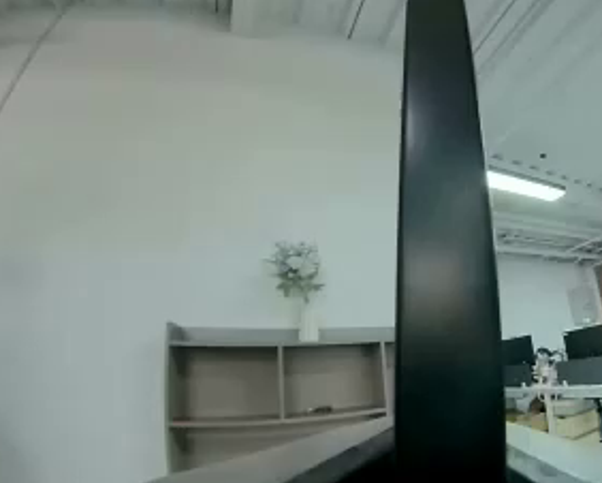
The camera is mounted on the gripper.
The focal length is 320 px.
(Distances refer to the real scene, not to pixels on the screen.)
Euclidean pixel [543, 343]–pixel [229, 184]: 4.88 m
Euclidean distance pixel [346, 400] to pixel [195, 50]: 1.68 m
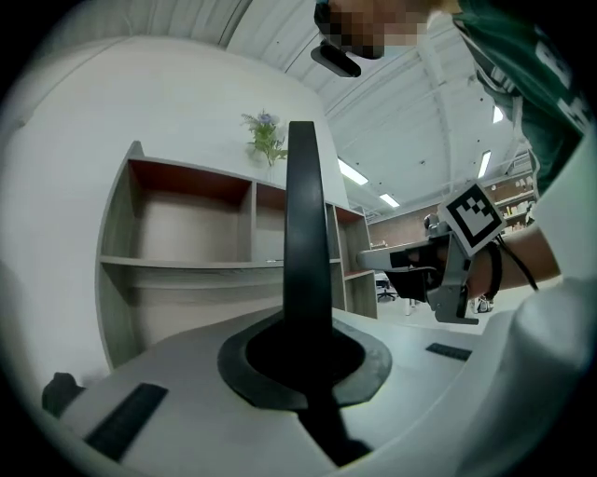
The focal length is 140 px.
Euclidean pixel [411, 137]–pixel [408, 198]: 3.23 m
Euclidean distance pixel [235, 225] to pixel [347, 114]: 2.30 m
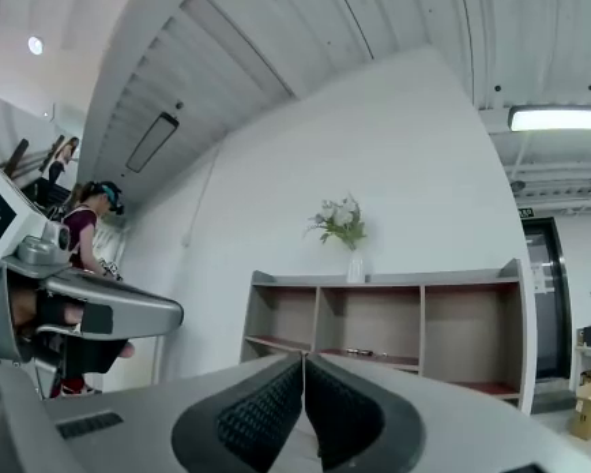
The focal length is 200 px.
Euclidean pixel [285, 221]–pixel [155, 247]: 1.87 m
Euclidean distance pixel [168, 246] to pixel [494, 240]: 2.39 m
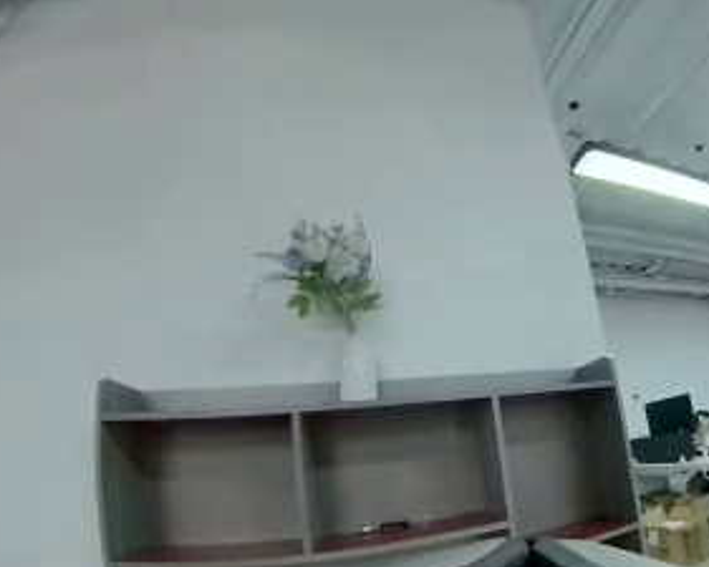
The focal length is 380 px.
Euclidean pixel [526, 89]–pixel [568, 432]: 1.11 m
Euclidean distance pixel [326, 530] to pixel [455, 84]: 1.22 m
